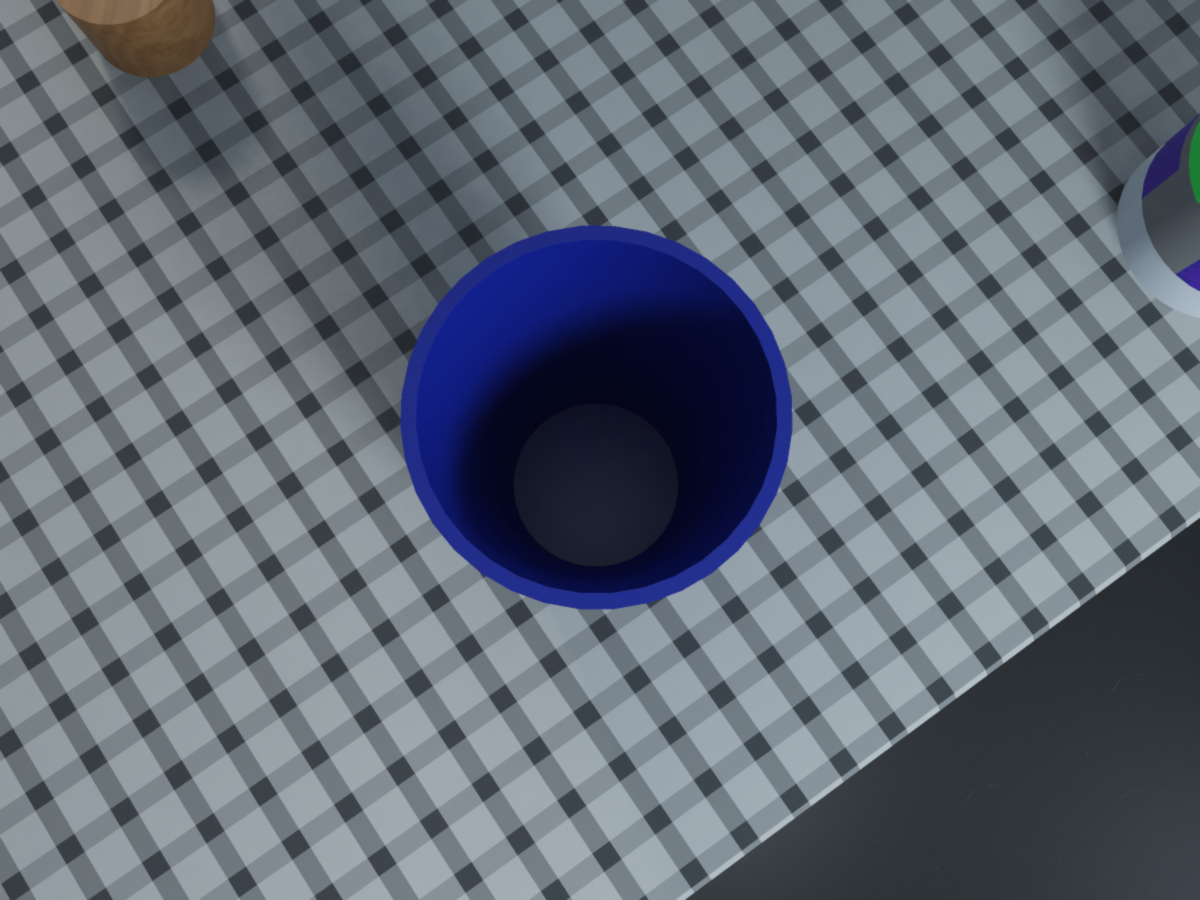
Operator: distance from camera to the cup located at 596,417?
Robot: 30.4 cm
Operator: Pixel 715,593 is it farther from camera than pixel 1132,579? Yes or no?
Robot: no
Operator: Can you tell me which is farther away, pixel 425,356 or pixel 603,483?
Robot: pixel 603,483
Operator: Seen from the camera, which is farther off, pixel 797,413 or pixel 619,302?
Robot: pixel 797,413
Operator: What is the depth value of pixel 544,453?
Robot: 30.2 cm
